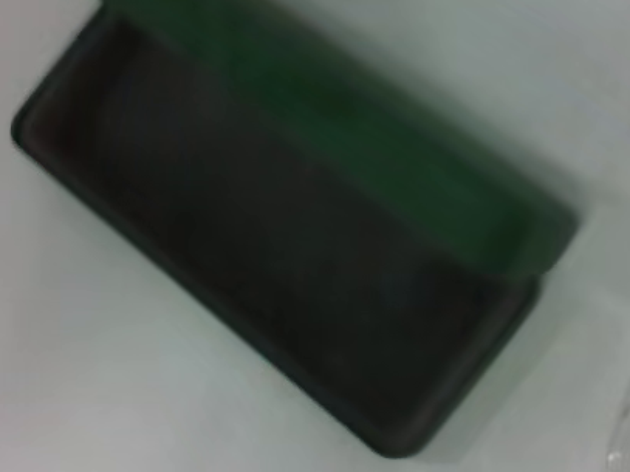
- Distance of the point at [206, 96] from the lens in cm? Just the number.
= 29.1
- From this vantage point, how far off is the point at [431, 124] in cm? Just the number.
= 27.9
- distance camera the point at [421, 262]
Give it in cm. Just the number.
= 26.2
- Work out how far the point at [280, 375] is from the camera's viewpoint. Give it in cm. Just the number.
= 27.3
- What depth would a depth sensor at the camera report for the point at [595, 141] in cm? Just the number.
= 26.5
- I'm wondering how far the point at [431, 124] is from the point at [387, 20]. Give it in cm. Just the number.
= 3.8
